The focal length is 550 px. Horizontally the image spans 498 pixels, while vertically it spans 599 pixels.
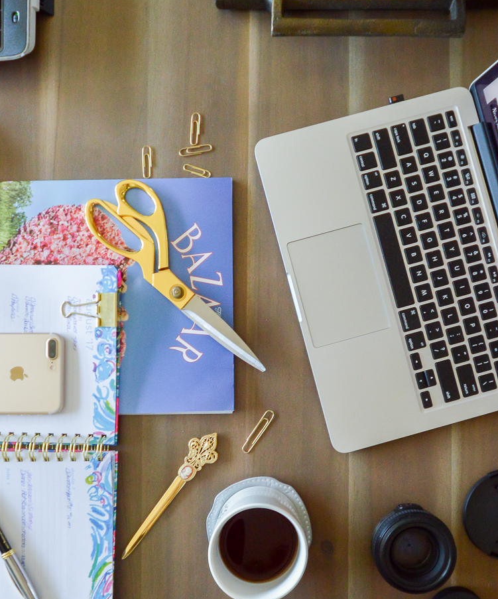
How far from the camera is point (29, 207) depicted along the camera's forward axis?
2.31ft

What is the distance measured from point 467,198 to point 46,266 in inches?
20.8

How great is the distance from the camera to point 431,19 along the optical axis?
0.67 metres

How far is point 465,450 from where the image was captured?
691 mm

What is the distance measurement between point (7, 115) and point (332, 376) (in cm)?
54

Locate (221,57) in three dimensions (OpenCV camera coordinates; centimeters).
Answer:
(-4, -32, 71)

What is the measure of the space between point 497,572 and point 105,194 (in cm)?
68

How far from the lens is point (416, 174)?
0.67 metres

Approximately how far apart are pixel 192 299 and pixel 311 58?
0.35 m

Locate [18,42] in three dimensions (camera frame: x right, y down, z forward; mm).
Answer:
(-280, -314, 667)

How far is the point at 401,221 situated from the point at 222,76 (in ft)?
0.97

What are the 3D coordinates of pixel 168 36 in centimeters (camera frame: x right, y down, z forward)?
(-10, -34, 71)

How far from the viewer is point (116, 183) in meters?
0.70

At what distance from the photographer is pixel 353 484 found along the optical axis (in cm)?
69

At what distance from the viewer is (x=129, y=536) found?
2.27 feet

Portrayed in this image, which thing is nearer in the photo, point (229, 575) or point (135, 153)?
point (229, 575)

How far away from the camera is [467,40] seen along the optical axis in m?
0.70

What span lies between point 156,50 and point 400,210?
14.9 inches

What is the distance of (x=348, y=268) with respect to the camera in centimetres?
67

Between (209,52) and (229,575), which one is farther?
(209,52)
